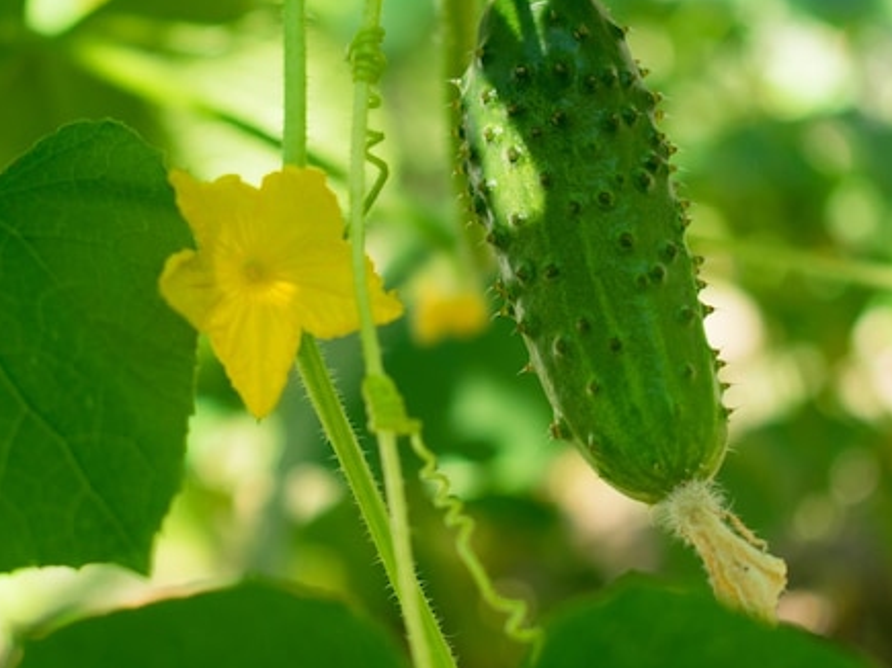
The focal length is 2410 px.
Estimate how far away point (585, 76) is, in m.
0.43
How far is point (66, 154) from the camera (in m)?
0.40
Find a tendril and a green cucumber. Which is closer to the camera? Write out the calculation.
Tendril: pixel (466, 548), depth ~ 37.0 cm
Green cucumber: pixel (591, 232), depth ~ 41.8 cm
Depths: 37.0 < 41.8
Closer to the camera: tendril
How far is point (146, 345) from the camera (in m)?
0.38
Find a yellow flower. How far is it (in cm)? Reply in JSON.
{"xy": [265, 275], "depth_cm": 38.7}
